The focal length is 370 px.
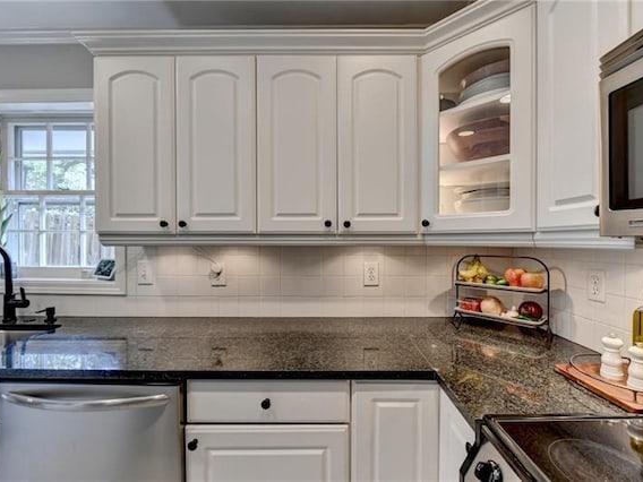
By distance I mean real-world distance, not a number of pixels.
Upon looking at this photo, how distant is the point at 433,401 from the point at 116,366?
41.5 inches

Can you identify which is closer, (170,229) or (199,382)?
(199,382)

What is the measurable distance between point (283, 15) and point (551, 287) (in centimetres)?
177

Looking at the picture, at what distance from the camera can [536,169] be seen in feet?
4.21

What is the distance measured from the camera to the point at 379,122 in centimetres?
157

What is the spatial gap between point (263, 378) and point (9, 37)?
2.15 metres

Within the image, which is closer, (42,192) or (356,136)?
(356,136)

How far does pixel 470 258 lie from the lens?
186 cm

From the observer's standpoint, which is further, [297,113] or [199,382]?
[297,113]

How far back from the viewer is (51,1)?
66.9 inches

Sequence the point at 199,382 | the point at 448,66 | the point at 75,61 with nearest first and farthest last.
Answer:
the point at 199,382 < the point at 448,66 < the point at 75,61

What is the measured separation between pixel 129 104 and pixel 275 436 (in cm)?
145

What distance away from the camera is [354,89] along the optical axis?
1570mm

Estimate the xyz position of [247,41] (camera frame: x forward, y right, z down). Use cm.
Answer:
(157, -32, -85)

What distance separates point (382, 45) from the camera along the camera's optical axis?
1.57m

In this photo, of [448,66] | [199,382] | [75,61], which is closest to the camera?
[199,382]

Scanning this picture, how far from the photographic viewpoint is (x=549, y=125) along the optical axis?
1.21m

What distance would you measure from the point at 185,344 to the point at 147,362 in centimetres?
21

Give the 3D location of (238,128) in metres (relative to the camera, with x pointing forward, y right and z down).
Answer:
(1.57, -0.36, -0.48)

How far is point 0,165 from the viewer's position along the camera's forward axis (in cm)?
201

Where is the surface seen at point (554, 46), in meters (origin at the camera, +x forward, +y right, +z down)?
(1.19, 0.75, -0.63)

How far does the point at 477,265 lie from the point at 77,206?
7.04 feet

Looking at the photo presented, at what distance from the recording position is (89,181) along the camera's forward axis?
204cm
